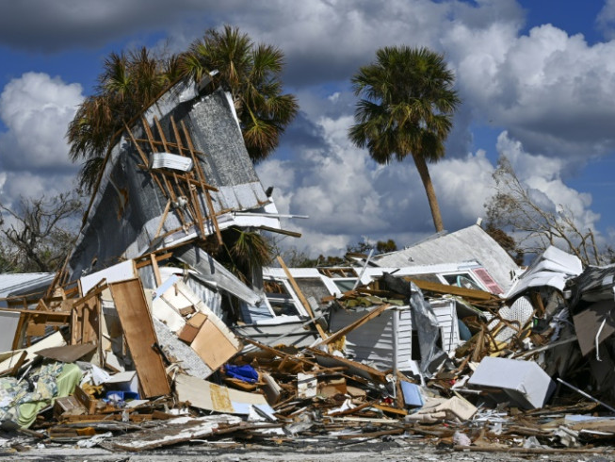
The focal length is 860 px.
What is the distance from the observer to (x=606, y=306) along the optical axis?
42.0ft

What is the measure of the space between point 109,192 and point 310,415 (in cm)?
913

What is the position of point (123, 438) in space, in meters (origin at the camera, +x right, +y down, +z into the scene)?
(-2.26, 2.56, 10.57)

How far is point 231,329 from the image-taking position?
658 inches

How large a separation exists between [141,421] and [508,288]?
465 inches

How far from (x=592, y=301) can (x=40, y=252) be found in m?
27.8

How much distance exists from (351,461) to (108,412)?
4.07m

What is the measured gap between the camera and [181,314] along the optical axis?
1482cm

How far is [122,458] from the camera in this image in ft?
31.0

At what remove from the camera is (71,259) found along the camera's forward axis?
21.4 metres

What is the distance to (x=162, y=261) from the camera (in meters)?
17.3

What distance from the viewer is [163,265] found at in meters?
17.2

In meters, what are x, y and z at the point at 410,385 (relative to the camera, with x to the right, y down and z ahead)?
(1.60, 2.41, 13.46)

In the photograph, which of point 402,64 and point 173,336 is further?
point 402,64

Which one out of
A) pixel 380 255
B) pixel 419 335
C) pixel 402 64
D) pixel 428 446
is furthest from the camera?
pixel 402 64

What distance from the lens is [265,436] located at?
1096 cm

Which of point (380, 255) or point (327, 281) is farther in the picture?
point (380, 255)

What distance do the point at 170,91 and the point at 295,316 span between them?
5345 millimetres

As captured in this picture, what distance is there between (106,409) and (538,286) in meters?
8.75

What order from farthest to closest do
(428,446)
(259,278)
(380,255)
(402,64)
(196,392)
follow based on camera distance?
(402,64)
(380,255)
(259,278)
(196,392)
(428,446)

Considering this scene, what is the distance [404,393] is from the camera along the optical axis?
43.5 feet

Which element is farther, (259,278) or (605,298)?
(259,278)

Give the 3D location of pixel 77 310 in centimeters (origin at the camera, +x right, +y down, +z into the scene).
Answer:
(-392, 136, 1465)
